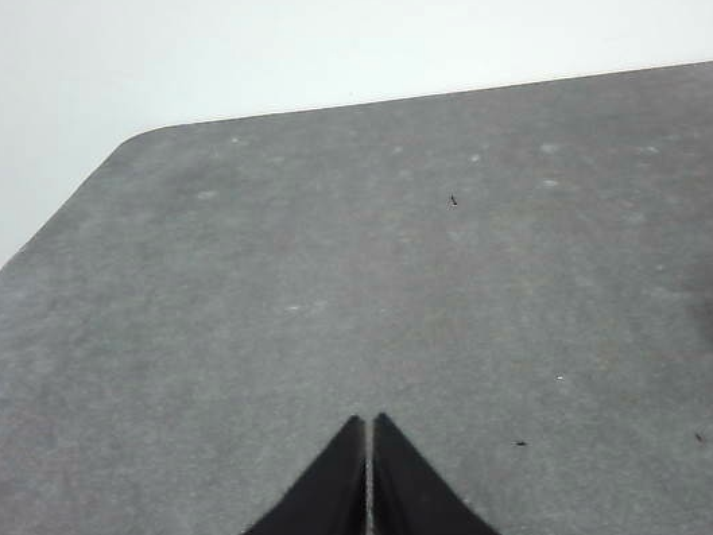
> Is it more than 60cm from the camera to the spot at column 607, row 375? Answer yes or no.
No
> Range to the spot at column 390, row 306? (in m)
0.362
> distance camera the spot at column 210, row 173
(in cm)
58.5
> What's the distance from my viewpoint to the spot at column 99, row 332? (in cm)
37.7
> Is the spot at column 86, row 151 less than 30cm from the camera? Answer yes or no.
No
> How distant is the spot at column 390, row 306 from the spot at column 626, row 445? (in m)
0.152
